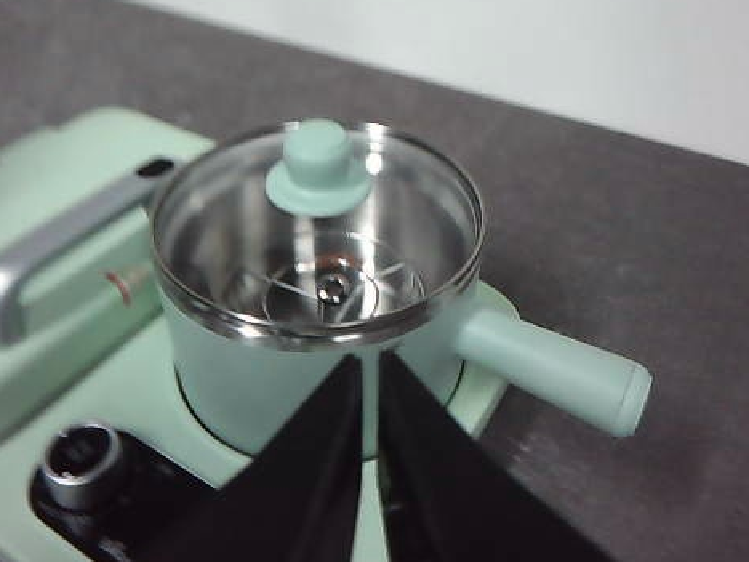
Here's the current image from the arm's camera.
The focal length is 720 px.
What's the physical length of the lid? A rough figure will do.

6 inches

From where this photo was taken, how far away is the lid? A rough figure will do.

16 inches

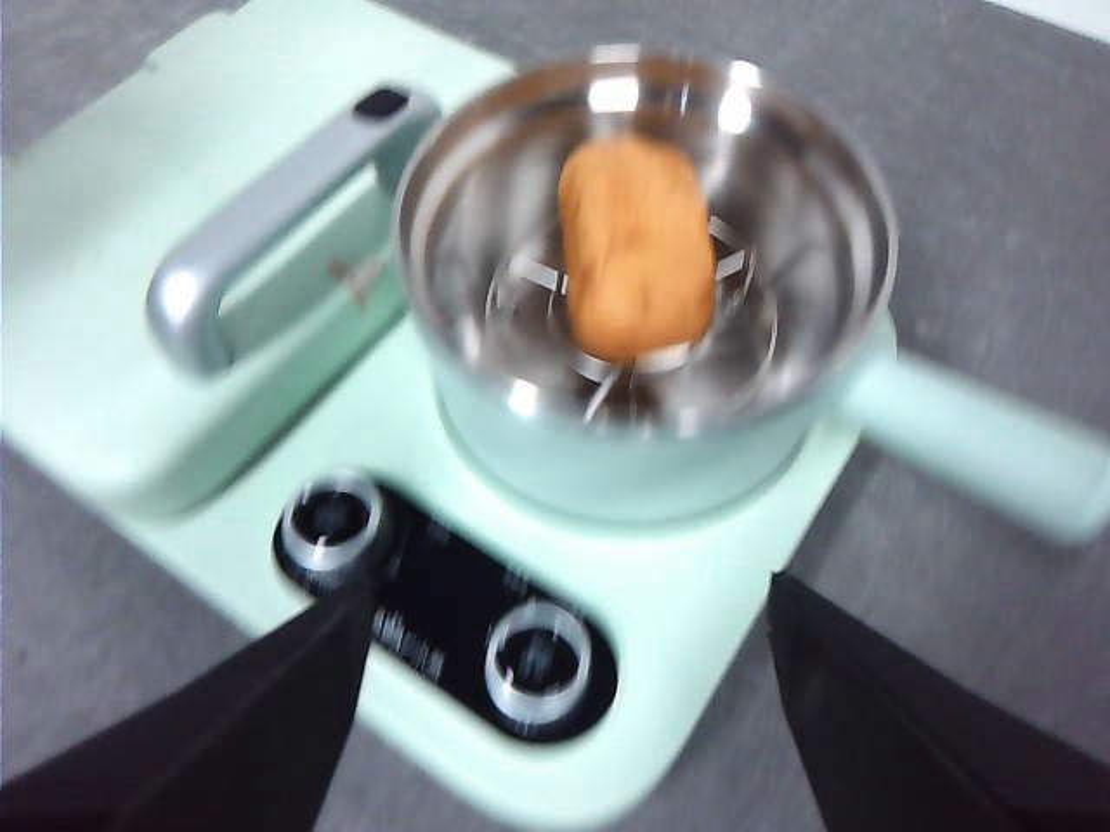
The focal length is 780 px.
From where this photo was taken, how far away is the pot? A rough figure will do.

9 inches

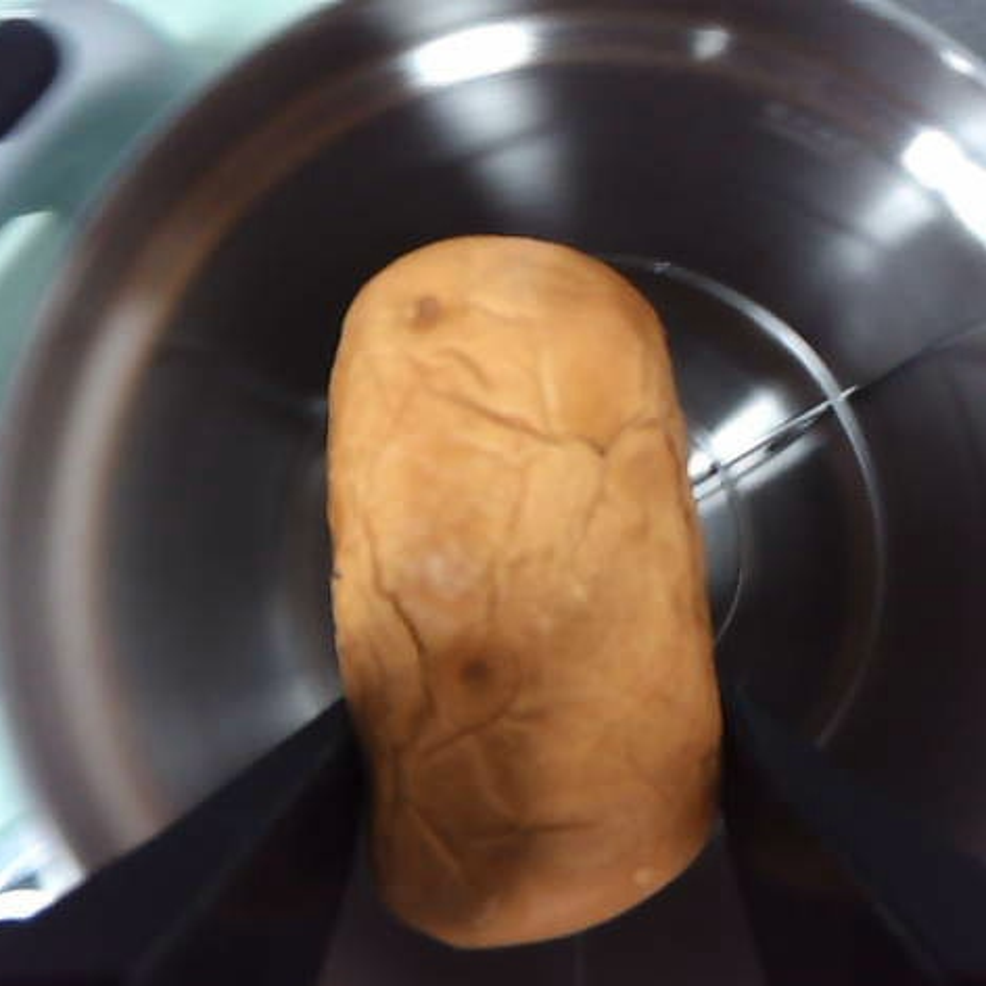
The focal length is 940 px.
From where this photo was taken, how far away is the potato? A rough figure will do.

4 inches

